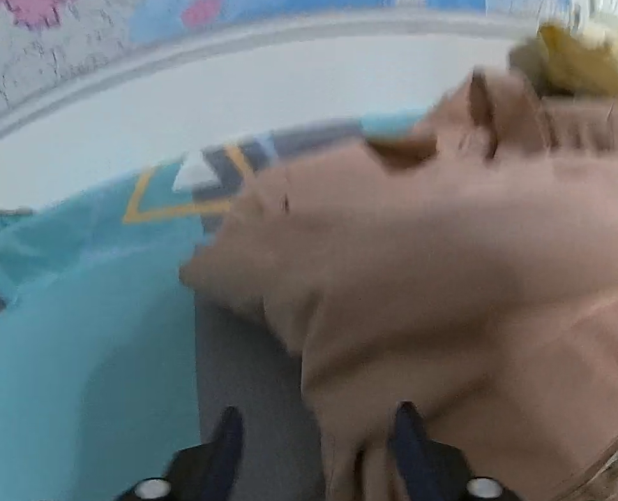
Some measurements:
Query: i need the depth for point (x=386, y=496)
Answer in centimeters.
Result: 11.7 cm
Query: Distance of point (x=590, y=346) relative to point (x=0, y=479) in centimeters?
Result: 32.9 cm
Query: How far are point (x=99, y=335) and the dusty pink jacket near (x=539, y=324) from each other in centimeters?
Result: 26.3 cm
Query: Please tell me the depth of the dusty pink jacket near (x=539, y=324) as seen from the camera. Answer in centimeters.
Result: 16.4 cm
